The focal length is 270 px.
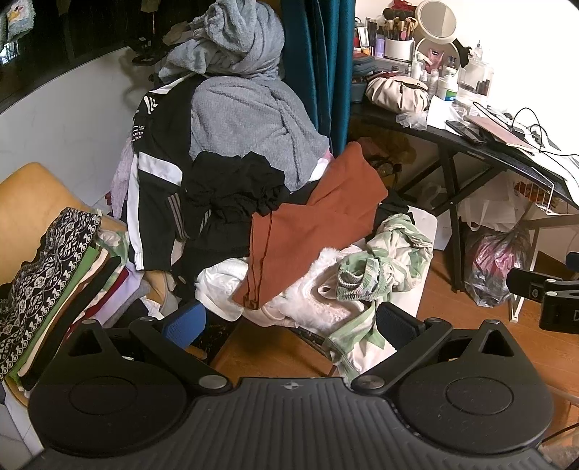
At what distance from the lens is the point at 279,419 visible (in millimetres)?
47

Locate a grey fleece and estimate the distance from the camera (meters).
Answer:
[250, 119], 0.555 meters

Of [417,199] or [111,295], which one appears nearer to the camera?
[111,295]

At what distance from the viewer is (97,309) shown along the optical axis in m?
0.419

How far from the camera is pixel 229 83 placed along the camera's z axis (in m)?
0.546

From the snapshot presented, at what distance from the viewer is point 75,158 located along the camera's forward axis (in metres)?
1.229

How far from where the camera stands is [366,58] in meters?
0.681

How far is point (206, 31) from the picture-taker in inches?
17.65

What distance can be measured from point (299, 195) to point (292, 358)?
22.59 inches

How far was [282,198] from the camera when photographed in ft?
1.783

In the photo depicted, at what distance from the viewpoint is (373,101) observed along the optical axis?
0.712 m

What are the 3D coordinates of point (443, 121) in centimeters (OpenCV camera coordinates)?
(46.2, -35.8, 65.1)

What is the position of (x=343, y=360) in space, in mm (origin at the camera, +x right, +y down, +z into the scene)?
(88, 188, 398)

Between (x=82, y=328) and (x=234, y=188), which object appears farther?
(x=234, y=188)

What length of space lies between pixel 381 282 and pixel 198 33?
26.57 inches

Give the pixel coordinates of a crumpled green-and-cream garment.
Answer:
(384,264)

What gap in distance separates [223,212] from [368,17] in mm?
912

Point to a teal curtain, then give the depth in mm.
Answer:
[318, 65], 563 mm

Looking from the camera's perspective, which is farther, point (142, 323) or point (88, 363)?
point (142, 323)

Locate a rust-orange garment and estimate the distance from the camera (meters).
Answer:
[318, 217], 0.544 meters

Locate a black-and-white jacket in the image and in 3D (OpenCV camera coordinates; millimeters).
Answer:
[156, 174], at (-272, -140, 501)

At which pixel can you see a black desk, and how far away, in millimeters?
(469, 148), 613 millimeters

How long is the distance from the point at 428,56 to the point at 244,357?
1268 millimetres
